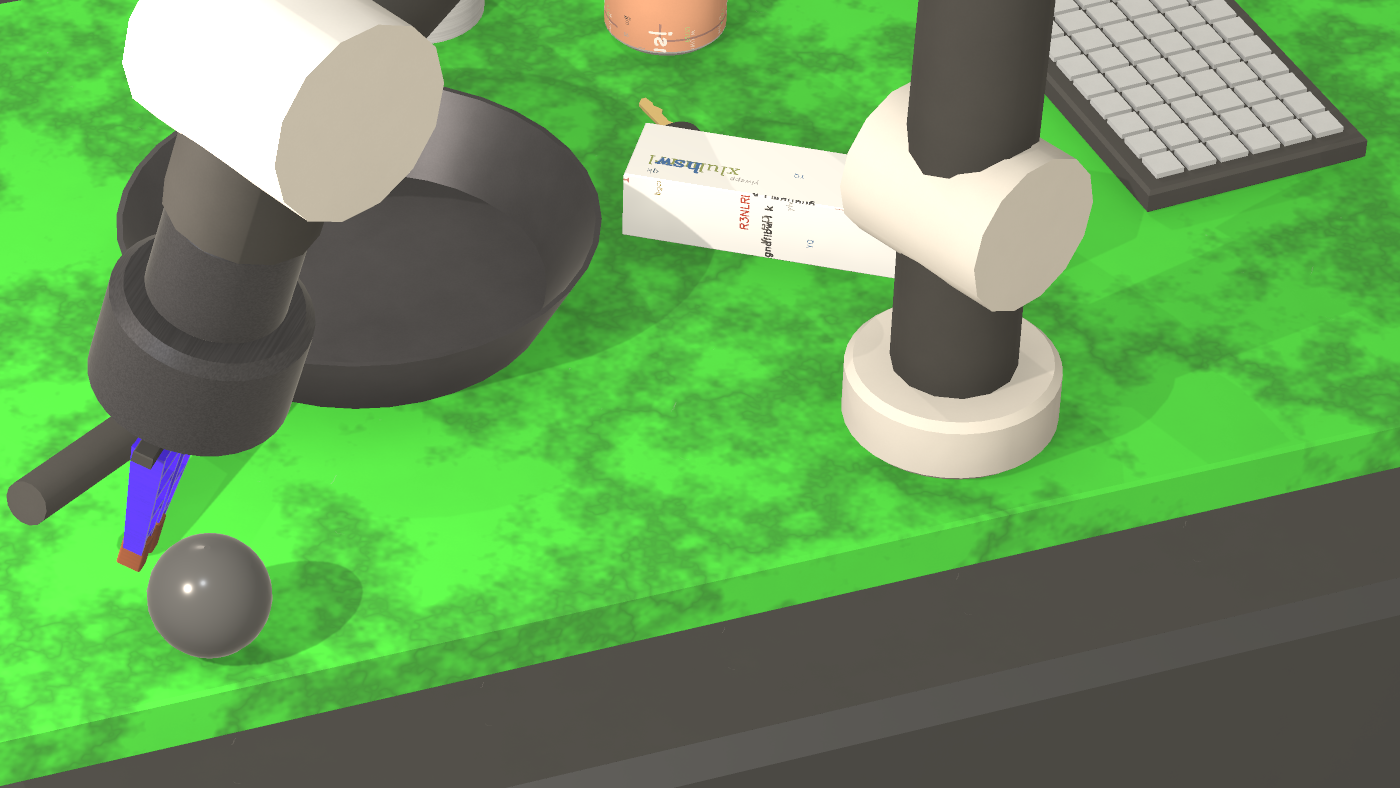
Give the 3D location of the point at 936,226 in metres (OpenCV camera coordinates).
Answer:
(0.109, -0.077, 2.236)

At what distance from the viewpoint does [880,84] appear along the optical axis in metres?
2.575

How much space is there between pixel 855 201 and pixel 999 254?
0.079 metres

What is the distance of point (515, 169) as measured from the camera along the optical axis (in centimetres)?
246.5

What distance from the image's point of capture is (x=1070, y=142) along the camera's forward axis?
99.91 inches

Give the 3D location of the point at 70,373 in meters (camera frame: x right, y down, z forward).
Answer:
(-0.308, -0.010, 2.362)

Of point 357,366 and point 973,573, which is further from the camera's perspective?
point 973,573

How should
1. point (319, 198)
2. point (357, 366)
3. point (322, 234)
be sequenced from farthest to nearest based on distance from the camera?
point (322, 234)
point (357, 366)
point (319, 198)

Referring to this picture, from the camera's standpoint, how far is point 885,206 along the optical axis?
225.6 centimetres

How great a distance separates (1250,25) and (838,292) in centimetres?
32.1

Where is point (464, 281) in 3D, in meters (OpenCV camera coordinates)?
(-0.118, -0.056, 2.422)

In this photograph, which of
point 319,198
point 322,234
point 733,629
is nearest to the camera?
point 319,198

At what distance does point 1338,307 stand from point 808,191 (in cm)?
27.3

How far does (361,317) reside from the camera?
2.397m

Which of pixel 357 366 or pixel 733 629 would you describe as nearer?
pixel 357 366

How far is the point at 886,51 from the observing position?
2599 mm

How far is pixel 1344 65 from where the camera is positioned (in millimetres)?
2601

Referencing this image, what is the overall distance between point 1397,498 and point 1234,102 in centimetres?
78.1

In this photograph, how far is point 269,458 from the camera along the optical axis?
2315mm

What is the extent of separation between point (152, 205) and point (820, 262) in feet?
1.106

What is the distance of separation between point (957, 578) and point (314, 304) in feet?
2.881

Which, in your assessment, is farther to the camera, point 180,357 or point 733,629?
point 733,629

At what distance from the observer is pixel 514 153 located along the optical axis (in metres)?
2.465
